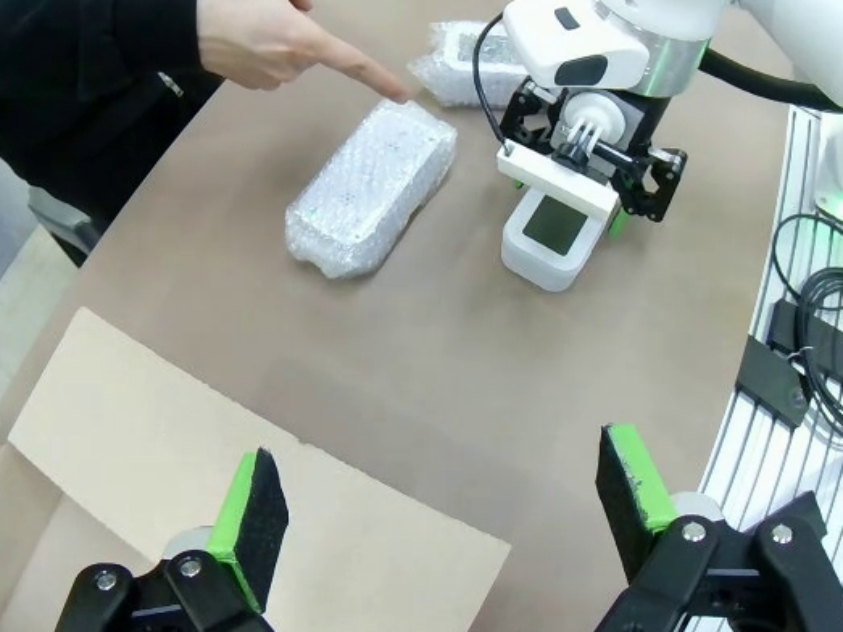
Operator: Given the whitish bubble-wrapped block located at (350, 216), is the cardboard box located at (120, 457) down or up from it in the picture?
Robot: Down
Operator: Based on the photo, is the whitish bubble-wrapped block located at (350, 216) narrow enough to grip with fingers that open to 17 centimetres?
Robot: Yes
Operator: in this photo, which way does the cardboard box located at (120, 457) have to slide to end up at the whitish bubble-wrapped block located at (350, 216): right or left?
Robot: Right
